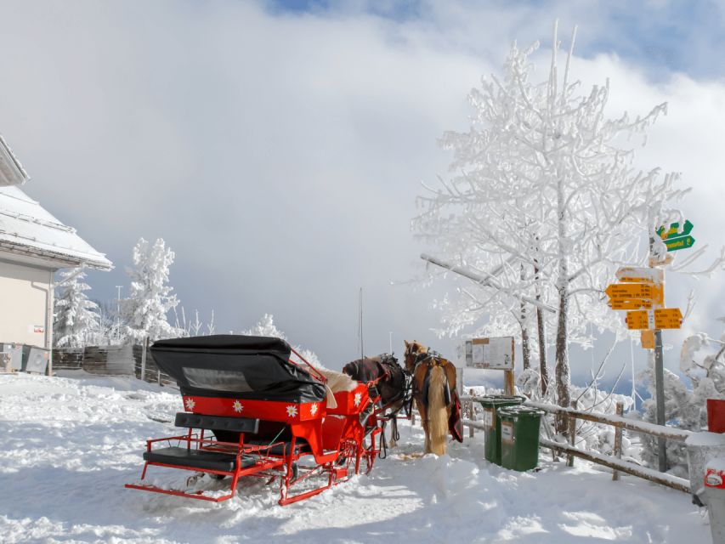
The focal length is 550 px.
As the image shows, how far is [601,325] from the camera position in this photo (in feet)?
49.6

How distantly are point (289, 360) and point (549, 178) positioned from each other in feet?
26.1

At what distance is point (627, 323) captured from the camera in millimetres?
8633

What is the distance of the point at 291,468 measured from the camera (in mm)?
6223

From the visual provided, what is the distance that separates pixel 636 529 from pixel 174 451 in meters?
5.22

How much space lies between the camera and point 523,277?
51.2ft

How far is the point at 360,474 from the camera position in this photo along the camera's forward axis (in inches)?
316

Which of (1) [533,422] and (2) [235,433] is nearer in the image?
(2) [235,433]

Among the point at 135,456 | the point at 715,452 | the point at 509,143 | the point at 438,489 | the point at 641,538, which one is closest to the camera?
the point at 715,452

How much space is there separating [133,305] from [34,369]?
16591 millimetres

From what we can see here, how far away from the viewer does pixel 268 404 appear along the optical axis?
6336 mm

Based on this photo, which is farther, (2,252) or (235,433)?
(2,252)

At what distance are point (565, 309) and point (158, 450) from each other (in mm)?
8259

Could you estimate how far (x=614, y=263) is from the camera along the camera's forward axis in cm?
1087

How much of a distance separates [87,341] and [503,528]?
46.9m

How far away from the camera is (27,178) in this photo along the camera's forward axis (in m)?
19.1

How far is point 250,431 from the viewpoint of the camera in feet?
19.8

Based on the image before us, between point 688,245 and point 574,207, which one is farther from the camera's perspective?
point 574,207

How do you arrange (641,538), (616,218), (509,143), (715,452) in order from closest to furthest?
(715,452) < (641,538) < (616,218) < (509,143)

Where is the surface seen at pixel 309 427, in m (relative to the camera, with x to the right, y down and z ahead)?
(-0.63, 1.87, 6.56)

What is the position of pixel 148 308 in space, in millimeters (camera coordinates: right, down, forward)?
(-13597, 2293, 34812)

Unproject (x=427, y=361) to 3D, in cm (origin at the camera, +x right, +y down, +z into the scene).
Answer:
(111, 154, 939)

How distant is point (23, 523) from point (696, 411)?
29.7 feet
